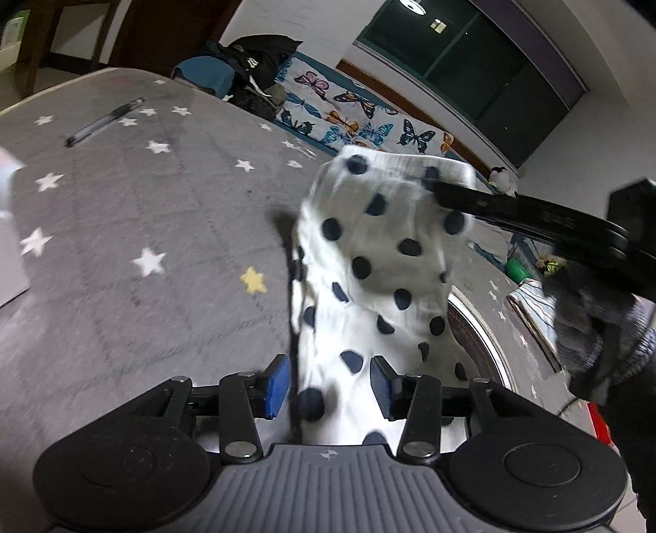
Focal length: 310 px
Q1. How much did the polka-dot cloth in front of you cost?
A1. I can't tell its price from this picture.

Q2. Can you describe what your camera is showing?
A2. A black gripper holds up one end of a white cloth with dark polka dots over a grey surface patterned with stars, while my own gripper's two jaws reach in from the bottom and a butterfly-print fabric lies in the background.

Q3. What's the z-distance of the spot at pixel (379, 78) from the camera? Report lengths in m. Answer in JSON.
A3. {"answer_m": 1.94}

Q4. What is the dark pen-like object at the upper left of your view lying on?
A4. It is lying on the grey surface with the star pattern.

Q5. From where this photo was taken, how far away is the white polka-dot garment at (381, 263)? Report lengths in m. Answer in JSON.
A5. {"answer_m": 0.24}

